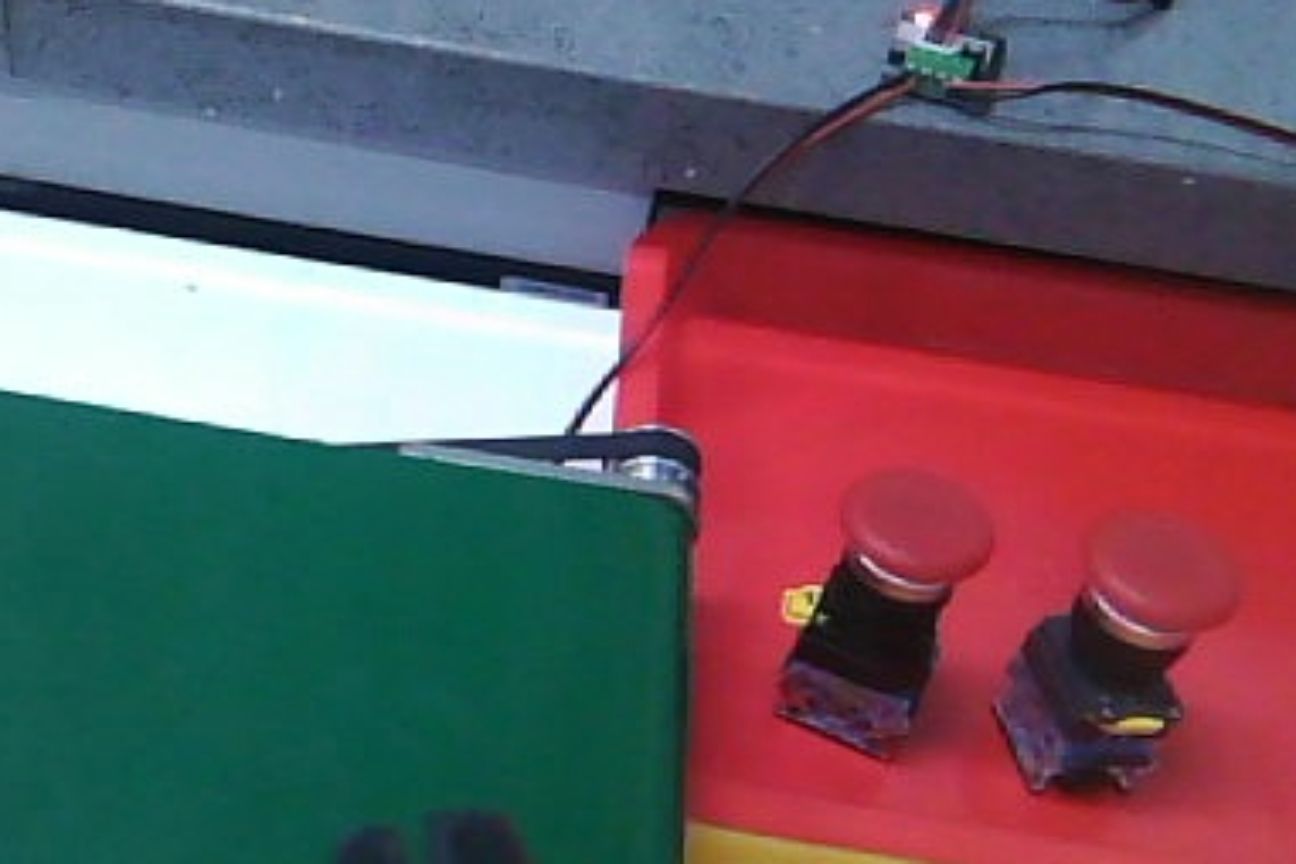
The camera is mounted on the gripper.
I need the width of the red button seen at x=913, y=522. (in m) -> It's about 0.037 m across.
